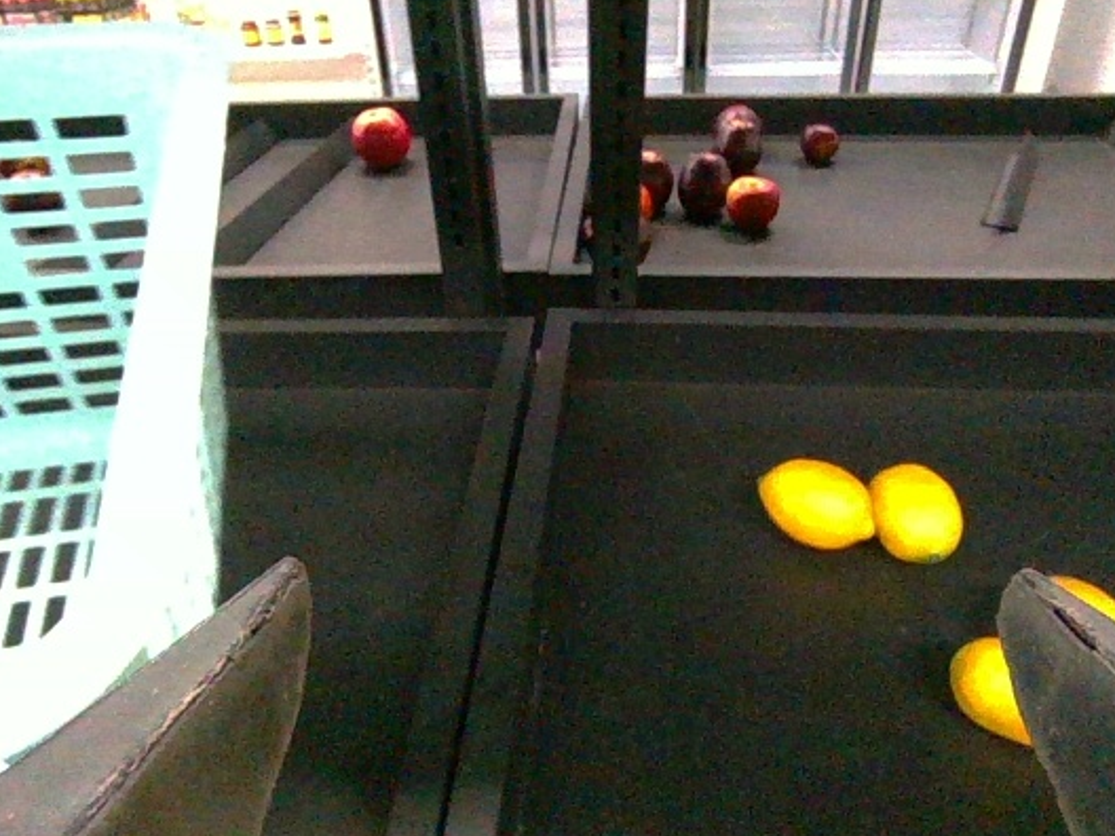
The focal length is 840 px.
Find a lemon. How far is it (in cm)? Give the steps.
Location: (921, 511)
Edges: (908, 464), (926, 561)
Apparent size = sqrt((926 - 908)^2 + (561 - 464)^2) = 99 px
Physical size: about 8.1 cm
Depth = focal length * physical size / apparent size = 840 * 8.1 / 99 = 68.7 cm
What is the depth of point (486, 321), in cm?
87.0
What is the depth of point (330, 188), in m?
1.347
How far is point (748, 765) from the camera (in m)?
0.518
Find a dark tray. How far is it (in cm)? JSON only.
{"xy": [754, 780], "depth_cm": 51.0}
